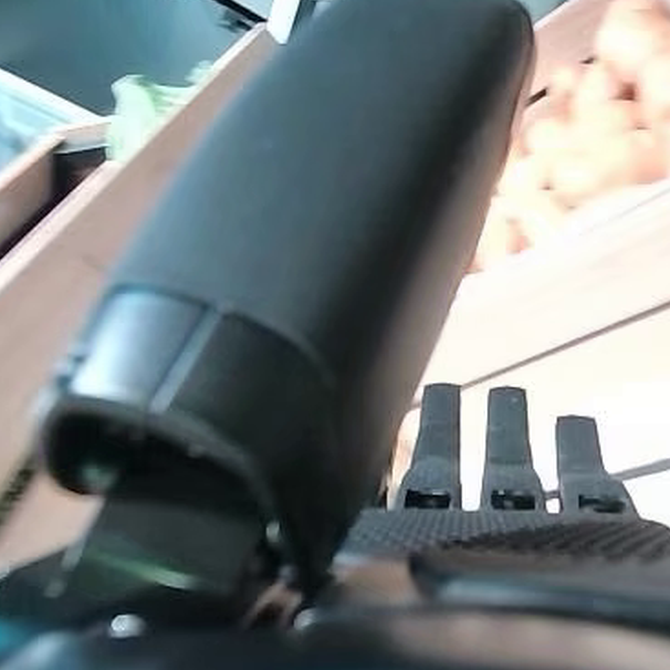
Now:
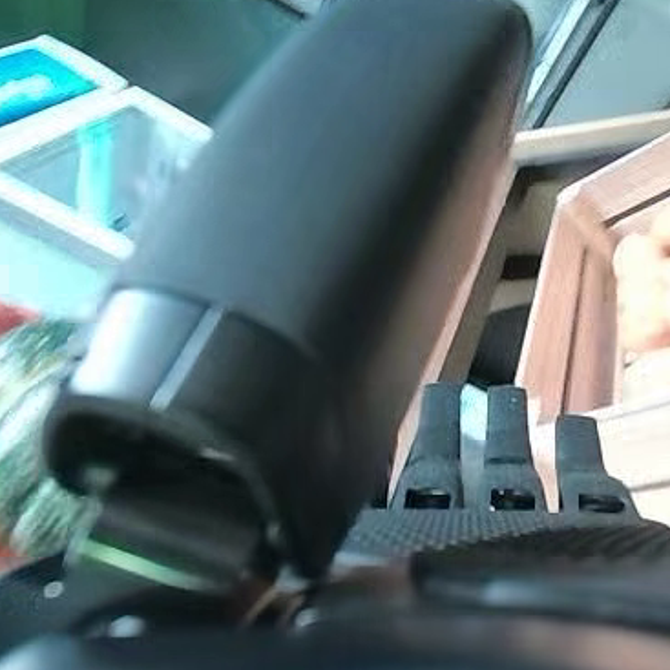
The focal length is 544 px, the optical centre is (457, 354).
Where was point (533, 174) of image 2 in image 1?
hidden
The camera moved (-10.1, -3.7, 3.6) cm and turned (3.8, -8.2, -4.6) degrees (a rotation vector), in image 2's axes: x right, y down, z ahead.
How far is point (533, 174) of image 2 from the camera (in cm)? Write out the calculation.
Match in image 1: hidden, so can't triangulate
Depth by eye: about 72.0 cm
